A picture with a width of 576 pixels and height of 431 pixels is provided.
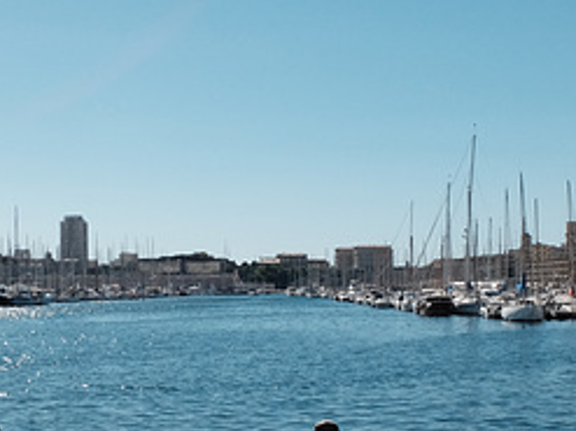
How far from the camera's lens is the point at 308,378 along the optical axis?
45.1 m

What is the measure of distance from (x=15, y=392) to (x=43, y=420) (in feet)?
31.3

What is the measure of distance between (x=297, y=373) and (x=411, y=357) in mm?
10304

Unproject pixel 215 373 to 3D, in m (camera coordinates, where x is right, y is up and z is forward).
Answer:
(-3.05, -6.66, 48.21)

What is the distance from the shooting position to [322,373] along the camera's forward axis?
47270mm

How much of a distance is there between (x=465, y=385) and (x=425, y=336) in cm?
3701

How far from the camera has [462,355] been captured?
5725cm

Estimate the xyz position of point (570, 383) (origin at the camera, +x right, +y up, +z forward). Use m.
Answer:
(9.80, -5.84, 40.41)

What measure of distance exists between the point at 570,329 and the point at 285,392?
149 ft

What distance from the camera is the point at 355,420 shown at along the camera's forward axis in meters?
30.4

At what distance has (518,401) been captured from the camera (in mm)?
34261

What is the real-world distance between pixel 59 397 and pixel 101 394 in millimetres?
1465

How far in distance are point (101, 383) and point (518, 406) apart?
1739 centimetres

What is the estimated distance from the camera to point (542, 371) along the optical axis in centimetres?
4601

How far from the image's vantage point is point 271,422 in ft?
98.1

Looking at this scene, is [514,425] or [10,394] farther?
[10,394]

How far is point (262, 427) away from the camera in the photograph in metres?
28.8

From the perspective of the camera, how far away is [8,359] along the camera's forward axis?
59.0 m

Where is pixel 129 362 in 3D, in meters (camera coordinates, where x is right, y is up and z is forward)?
(-7.82, -7.25, 56.45)
